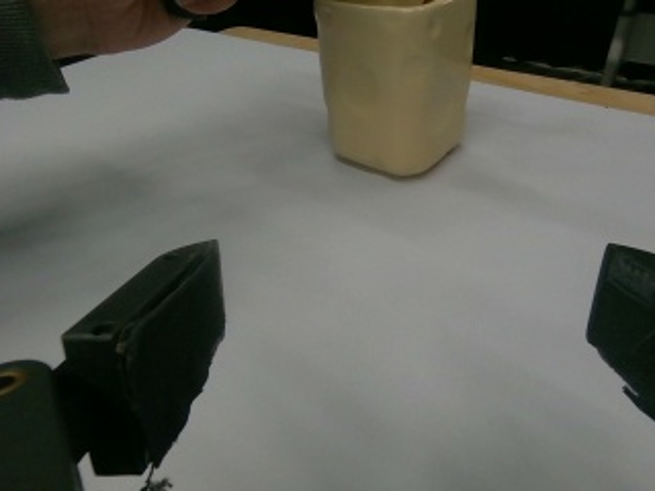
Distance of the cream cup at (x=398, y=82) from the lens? Around 26.0 cm.
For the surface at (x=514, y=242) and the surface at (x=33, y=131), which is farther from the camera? It would be the surface at (x=33, y=131).
